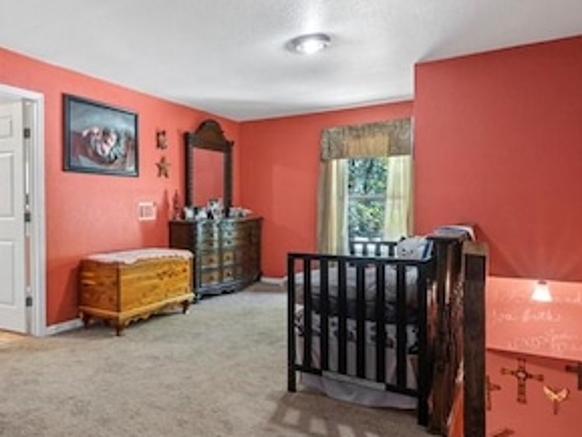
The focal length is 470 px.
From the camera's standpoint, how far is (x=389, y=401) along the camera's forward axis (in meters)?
2.77

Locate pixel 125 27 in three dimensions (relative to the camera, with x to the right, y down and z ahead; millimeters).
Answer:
(-1193, -1364, 3106)

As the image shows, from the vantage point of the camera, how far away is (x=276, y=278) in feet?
22.2

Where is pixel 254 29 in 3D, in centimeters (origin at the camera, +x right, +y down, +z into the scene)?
(-31, -137, 340)

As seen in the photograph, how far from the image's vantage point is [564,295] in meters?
4.71

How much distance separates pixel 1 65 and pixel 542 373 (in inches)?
216

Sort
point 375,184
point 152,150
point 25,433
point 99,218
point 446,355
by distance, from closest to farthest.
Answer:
point 25,433 → point 446,355 → point 99,218 → point 152,150 → point 375,184

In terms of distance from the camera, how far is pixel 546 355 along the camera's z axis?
4868 millimetres

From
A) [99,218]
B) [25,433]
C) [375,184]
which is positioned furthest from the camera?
[375,184]

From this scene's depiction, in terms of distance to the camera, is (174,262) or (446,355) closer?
(446,355)

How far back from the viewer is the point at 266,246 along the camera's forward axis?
6.85 metres

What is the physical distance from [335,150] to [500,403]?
3.25m

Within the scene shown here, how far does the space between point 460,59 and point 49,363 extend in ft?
13.8

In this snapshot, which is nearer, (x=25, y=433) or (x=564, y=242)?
(x=25, y=433)

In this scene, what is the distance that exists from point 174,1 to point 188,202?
124 inches

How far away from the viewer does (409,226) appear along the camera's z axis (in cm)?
610

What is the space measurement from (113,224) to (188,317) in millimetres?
1205

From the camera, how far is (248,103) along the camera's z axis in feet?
19.1

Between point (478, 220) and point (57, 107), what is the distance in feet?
12.4

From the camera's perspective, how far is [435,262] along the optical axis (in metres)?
2.80

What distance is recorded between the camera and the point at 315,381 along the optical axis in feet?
9.77

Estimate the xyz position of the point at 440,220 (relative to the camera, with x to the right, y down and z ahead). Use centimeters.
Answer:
(122, 2, 466)
